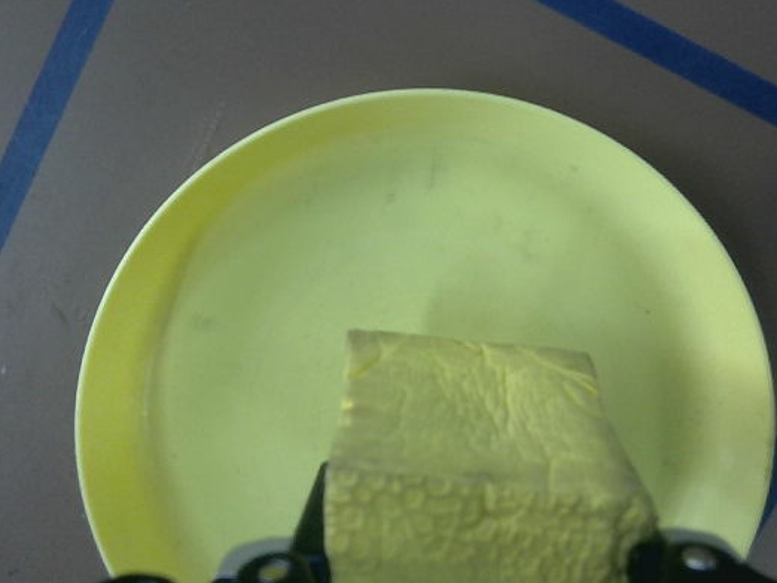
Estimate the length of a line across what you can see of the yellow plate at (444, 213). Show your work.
Actual size ≈ 17.7 cm
Edge pixels: (85, 355), (751, 308)
Apparent size = √((751 − 85)² + (355 − 308)²) = 668 px
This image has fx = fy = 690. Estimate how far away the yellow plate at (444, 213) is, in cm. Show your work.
Depth = focal length × actual size ÷ apparent size = 690 × 17.7 ÷ 668 = 18.3 cm
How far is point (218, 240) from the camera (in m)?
0.19
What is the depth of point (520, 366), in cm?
15.6
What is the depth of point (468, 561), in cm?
12.0
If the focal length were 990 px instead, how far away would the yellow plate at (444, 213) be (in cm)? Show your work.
Depth = focal length × actual size ÷ apparent size = 990 × 17.7 ÷ 668 = 26.2 cm
